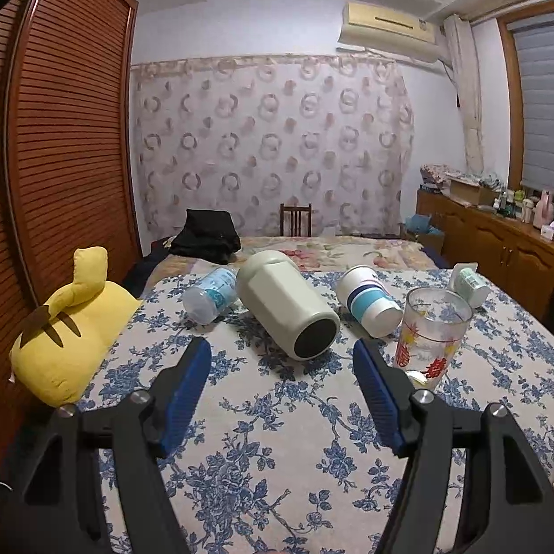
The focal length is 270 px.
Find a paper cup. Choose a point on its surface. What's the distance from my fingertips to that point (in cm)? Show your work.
Where the fingertips would meet: pixel (282, 342), depth ≈ 13.1 cm
Paper cup: pixel (360, 290), depth ≈ 33.7 cm
Forward = object depth − fingertip depth = 33.7 − 13.1 = 20.6 cm
Right of the fingertips ≈ 9.8 cm
Down from the fingertips ≈ -1.1 cm
Total distance = √(forward² + right² + down²) = √(20.6² + 9.8² + (-1.1)²) = 22.8 cm
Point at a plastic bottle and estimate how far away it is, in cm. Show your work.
Location: (212, 294)
Edge pixels: (200, 279), (223, 311)
Size in the image = √((223 − 200)² + (311 − 279)²) = 39 px
Actual size ≈ 5.1 cm
Distance = focal length × actual size ÷ size in the image = 270 × 5.1 ÷ 39 = 35.3 cm
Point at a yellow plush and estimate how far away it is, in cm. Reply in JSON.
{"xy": [64, 340], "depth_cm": 42.0}
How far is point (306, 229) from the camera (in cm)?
217.5
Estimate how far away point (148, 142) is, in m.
1.79
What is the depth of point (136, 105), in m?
1.65
